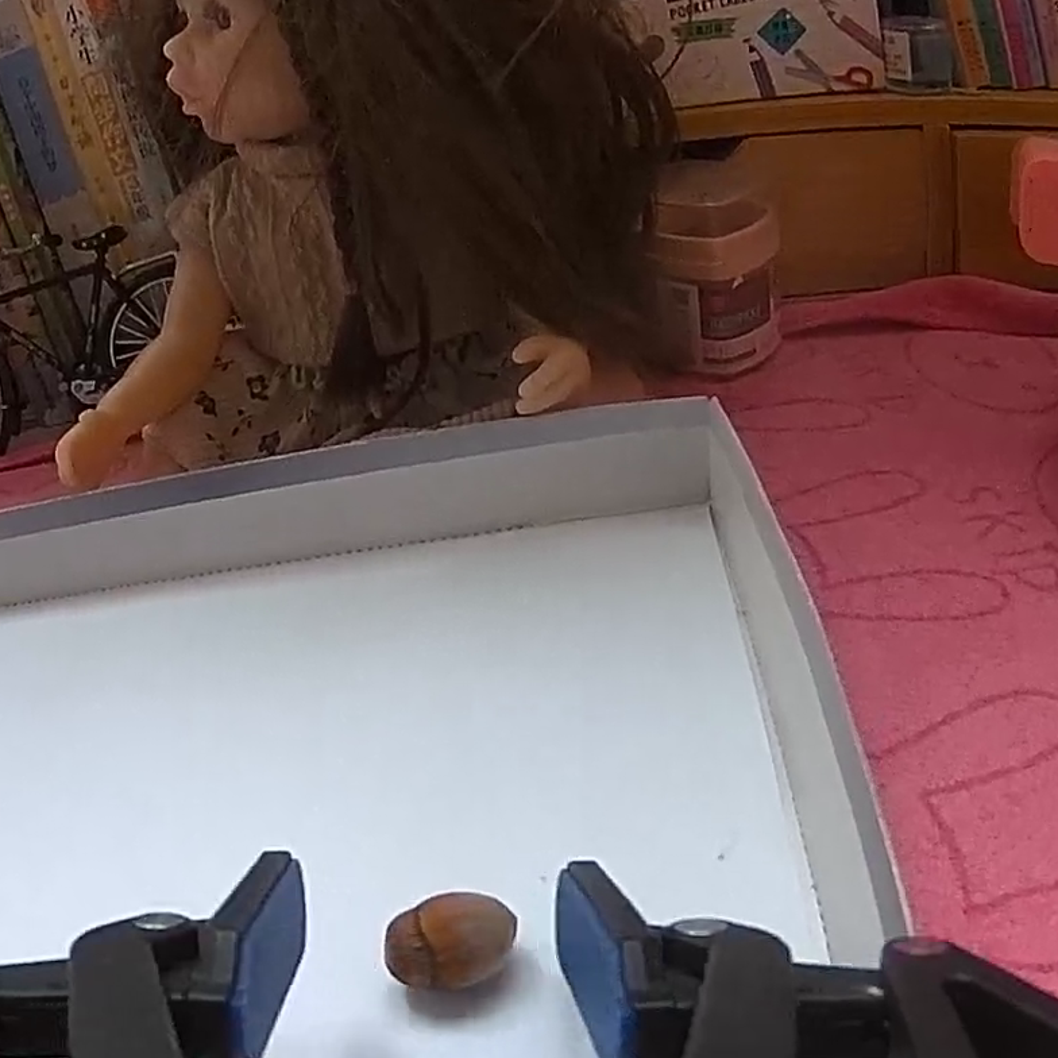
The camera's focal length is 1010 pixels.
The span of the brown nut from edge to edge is 2.3 centimetres.
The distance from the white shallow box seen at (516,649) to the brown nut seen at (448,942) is 9.4 centimetres.
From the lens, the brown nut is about 17.4 centimetres away.
